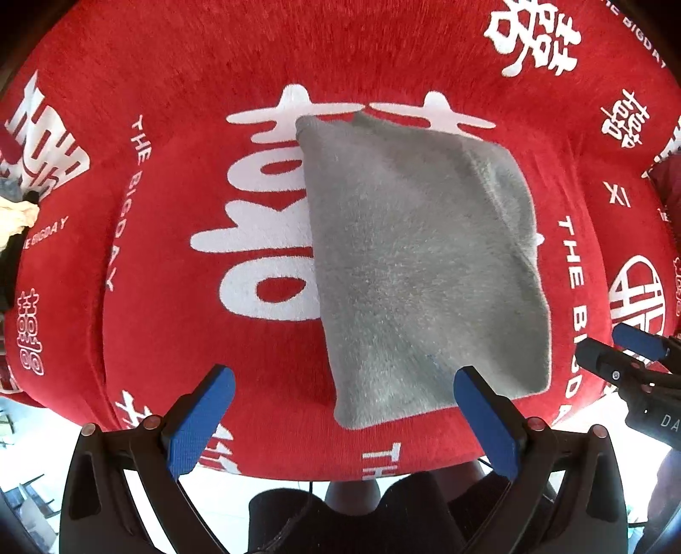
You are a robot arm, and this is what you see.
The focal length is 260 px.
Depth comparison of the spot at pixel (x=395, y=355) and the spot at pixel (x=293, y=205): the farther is the spot at pixel (x=293, y=205).
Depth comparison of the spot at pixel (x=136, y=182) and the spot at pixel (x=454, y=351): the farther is the spot at pixel (x=136, y=182).
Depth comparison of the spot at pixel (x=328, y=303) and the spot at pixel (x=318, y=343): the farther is the spot at pixel (x=318, y=343).
